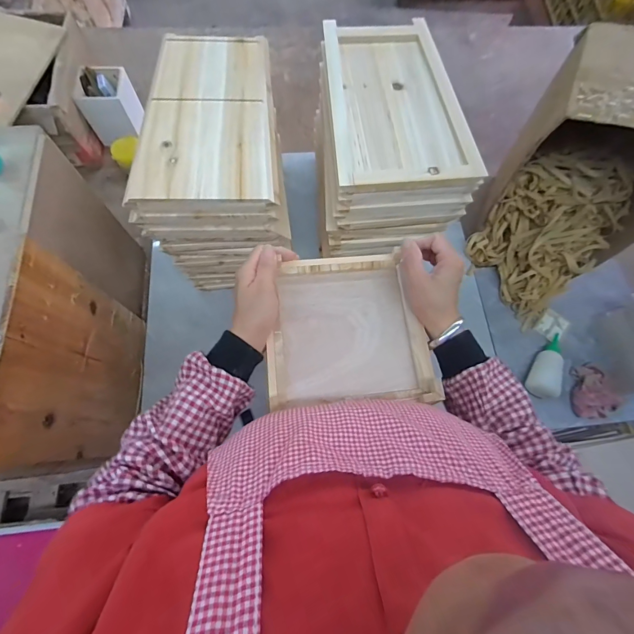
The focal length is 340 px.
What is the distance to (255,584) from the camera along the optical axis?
17.5 cm

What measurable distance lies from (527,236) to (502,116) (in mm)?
493

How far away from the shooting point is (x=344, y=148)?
21.95 inches

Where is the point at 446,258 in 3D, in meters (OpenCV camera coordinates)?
(0.159, -0.072, 0.423)

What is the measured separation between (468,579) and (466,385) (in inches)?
13.39

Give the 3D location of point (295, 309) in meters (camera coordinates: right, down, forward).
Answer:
(-0.028, -0.010, 0.444)

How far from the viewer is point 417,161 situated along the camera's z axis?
0.559m

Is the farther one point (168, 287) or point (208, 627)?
point (168, 287)

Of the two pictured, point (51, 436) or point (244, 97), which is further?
point (244, 97)

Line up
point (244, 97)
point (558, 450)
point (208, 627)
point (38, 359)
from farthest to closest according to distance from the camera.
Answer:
point (244, 97) → point (38, 359) → point (558, 450) → point (208, 627)

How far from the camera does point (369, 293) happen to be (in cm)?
46.3

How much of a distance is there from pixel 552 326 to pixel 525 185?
0.340 meters

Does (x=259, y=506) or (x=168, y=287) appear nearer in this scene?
(x=259, y=506)

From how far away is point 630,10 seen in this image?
1299 mm

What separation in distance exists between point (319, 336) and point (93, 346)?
0.411 meters

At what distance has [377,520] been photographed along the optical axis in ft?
0.674

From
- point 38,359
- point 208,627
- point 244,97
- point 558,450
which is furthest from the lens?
point 244,97

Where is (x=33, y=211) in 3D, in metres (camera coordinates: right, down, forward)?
(-0.395, -0.148, 0.481)

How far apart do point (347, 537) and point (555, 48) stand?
161.7 cm

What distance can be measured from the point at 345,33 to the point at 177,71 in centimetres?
31.6

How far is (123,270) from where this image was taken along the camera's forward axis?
752mm

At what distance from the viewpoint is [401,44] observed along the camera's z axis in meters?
0.653

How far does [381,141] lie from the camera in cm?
57.4
